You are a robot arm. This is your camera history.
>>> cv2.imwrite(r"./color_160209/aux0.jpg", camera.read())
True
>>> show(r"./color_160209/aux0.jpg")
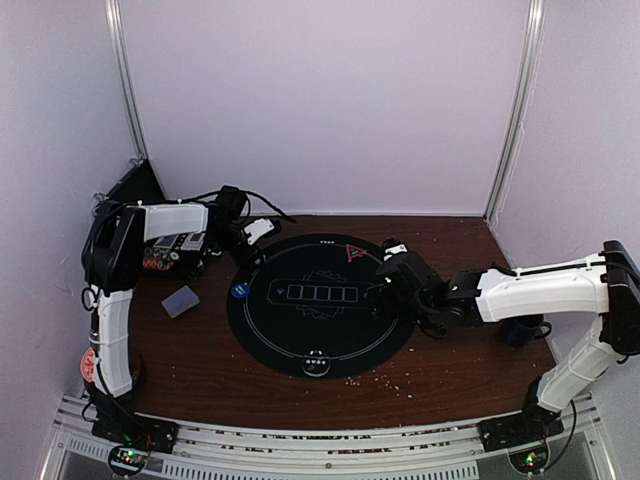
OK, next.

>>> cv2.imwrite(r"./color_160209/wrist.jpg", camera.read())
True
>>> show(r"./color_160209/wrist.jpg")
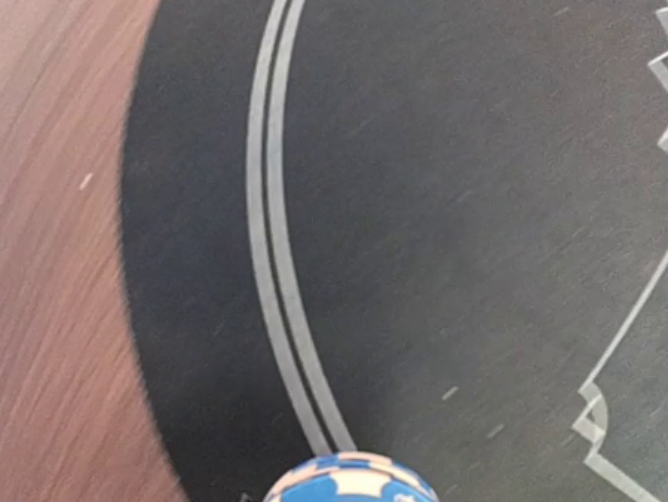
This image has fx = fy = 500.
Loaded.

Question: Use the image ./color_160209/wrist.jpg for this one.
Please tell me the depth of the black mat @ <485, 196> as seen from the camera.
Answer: Roughly 0.128 m.

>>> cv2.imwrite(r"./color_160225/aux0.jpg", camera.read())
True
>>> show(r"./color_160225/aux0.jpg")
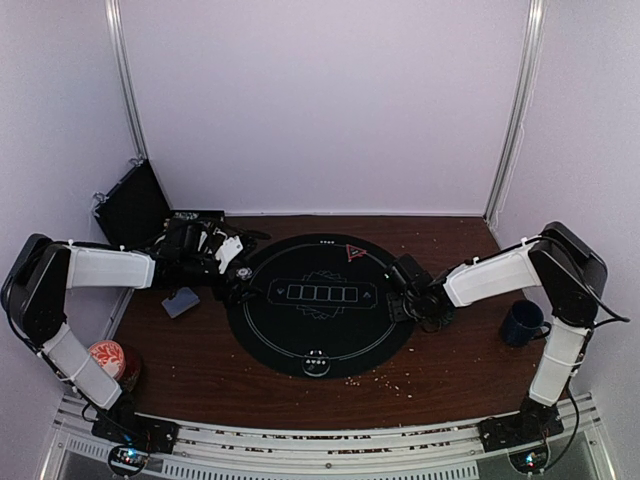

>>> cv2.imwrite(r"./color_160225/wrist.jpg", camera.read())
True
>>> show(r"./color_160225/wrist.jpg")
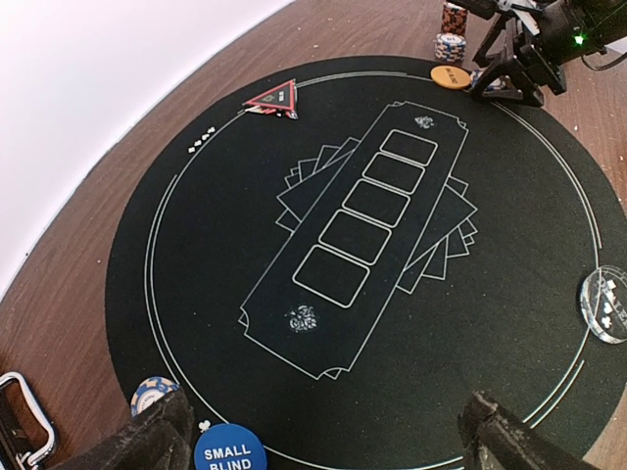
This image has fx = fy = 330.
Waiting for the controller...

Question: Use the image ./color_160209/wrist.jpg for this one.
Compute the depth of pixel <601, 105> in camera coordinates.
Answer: Roughly 0.124 m.

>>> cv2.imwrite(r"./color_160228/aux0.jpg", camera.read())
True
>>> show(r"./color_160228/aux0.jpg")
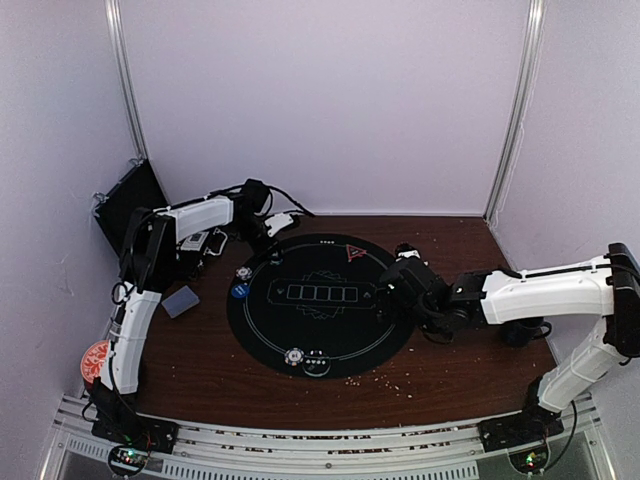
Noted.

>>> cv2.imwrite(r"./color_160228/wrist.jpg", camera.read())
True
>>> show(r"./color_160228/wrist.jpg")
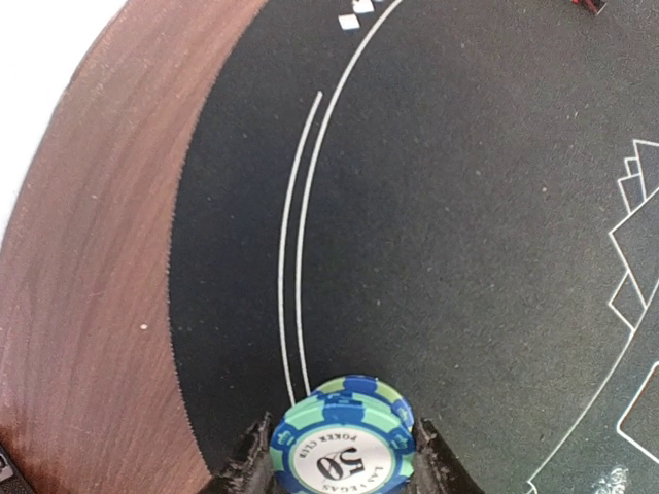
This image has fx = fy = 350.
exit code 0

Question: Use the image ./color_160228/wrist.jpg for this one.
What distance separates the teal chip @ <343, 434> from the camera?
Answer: Roughly 0.079 m.

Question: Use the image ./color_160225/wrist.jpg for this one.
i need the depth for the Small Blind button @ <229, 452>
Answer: Roughly 0.170 m.

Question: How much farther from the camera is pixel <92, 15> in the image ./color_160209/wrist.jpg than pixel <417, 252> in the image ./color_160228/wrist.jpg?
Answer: 0.054 m.

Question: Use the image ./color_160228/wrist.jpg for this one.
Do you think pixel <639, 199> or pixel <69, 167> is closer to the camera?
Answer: Pixel <639, 199>.

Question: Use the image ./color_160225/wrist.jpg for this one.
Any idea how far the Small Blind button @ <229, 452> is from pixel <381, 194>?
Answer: Roughly 0.217 m.

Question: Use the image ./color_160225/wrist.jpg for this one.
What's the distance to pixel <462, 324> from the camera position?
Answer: Roughly 0.198 m.

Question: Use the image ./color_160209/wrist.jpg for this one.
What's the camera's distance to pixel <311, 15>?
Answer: Roughly 0.143 m.

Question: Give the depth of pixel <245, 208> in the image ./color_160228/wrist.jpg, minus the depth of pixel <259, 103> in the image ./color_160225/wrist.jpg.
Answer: -0.210 m.

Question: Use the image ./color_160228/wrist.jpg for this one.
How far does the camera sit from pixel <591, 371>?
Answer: Roughly 0.099 m.

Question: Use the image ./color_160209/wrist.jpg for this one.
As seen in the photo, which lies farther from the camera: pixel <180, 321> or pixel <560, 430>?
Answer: Pixel <180, 321>.

